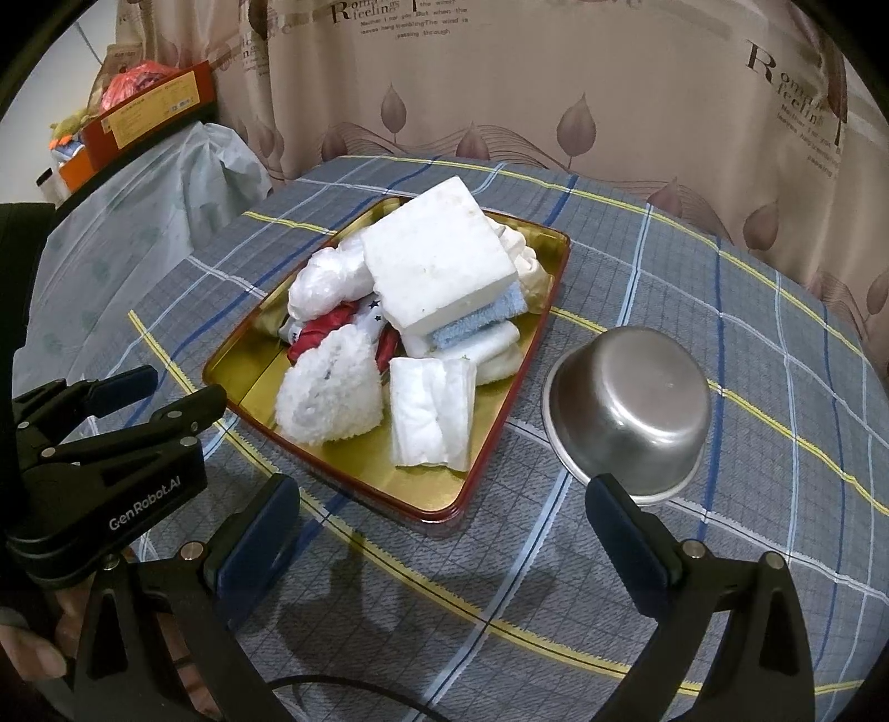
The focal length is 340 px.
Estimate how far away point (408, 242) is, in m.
0.17
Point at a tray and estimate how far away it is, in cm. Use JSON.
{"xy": [248, 364], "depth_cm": 21.4}
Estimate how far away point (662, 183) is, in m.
0.32
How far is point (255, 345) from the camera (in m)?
0.21
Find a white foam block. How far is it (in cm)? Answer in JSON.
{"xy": [436, 259], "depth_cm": 16.9}
